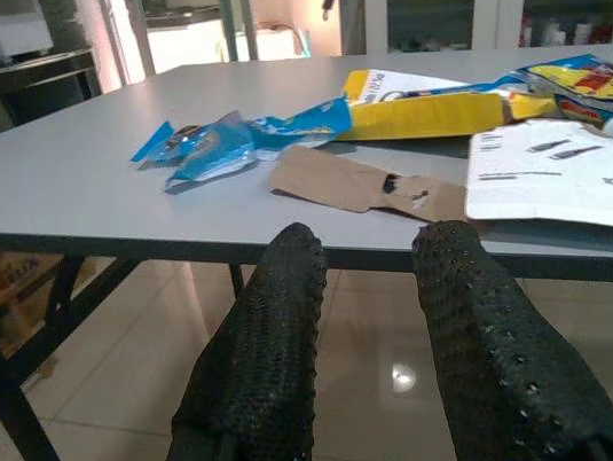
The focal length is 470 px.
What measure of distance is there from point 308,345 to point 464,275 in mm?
27

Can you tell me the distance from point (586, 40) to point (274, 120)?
1.142 metres

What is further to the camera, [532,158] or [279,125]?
[279,125]

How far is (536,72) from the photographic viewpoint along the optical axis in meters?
0.397

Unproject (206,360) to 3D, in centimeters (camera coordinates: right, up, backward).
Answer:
(-1.4, -1.8, -6.6)

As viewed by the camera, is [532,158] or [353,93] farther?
[353,93]

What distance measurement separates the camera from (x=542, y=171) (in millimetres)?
281

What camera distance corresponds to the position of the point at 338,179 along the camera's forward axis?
0.333 meters

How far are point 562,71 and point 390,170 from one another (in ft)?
0.633

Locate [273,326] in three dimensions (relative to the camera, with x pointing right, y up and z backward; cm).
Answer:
(-0.5, -1.4, -6.7)

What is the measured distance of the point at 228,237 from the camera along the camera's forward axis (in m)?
0.297

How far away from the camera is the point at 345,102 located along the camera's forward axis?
1.337 ft

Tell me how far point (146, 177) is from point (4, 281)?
2.781ft

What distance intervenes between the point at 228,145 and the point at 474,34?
1.064 meters

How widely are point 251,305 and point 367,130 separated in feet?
1.154

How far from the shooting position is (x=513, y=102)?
1.175 ft

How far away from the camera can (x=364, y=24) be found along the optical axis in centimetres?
126.1

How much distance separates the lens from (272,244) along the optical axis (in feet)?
0.312

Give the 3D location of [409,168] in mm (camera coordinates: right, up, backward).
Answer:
(81, 49, -360)

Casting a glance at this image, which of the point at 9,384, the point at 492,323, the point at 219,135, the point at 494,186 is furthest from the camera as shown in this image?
the point at 9,384

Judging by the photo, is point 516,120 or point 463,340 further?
point 516,120

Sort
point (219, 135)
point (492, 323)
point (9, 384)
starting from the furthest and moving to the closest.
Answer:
point (9, 384) → point (219, 135) → point (492, 323)

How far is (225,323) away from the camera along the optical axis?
0.232ft
